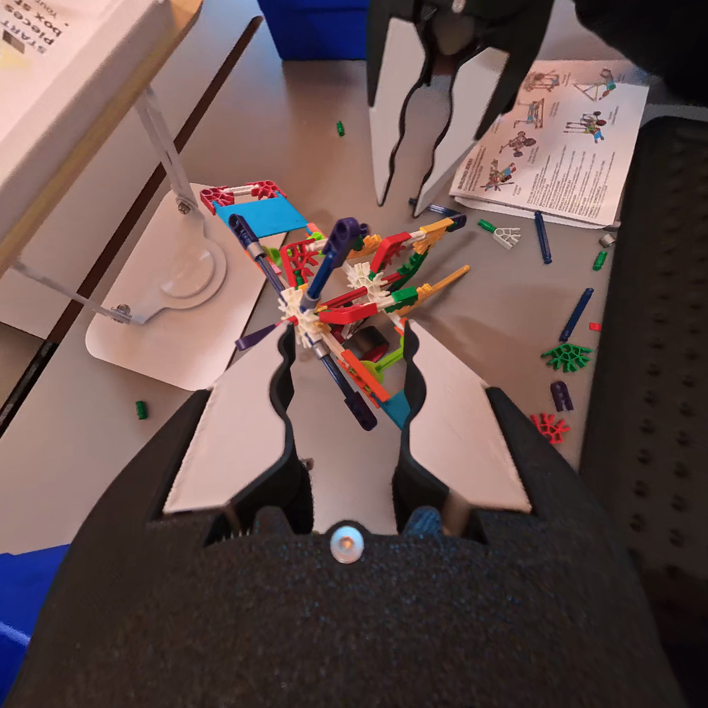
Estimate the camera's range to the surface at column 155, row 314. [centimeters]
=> approx. 30.8 cm
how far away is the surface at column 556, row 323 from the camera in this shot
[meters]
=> approx. 0.260 m
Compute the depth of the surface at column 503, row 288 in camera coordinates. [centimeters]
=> approx. 27.5 cm
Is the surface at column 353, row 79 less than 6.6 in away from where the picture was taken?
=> no
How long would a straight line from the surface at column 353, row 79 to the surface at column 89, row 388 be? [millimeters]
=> approx. 475 mm
